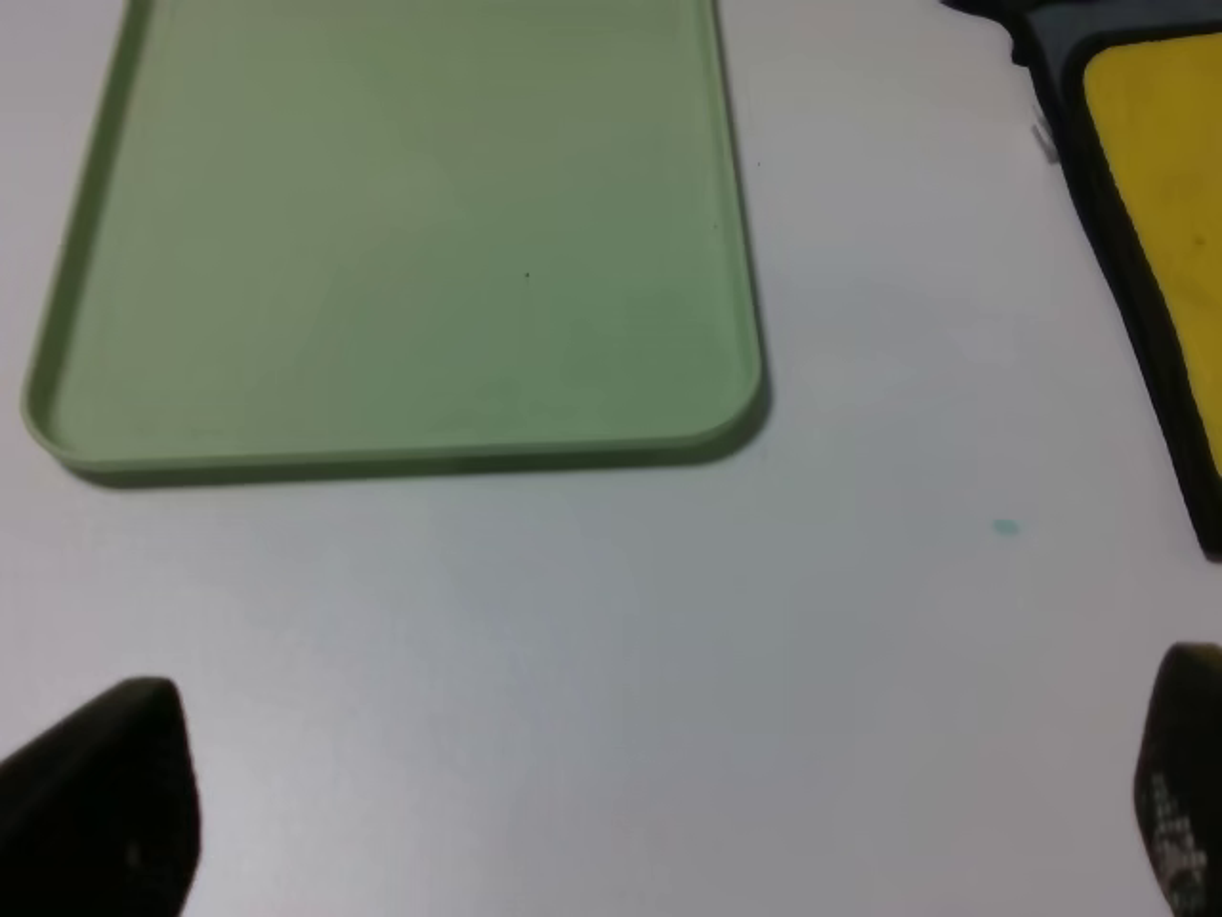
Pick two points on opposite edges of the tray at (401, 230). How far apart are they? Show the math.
Physical span ~ 26.1 cm
Opposite edges: (67, 241), (745, 241)
Span in the image = 745 - 67 = 678 px
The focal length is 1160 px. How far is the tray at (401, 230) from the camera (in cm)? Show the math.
Distance from the camera = focal length * physical span / span in the image = 1160 * 26.1 / 678 = 44.7 cm
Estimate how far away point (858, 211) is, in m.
0.459
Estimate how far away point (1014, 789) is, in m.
0.343
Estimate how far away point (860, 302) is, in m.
0.436
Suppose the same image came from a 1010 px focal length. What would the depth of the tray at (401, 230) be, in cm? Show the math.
Distance from the camera = focal length * physical span / span in the image = 1010 * 26.1 / 678 = 38.9 cm
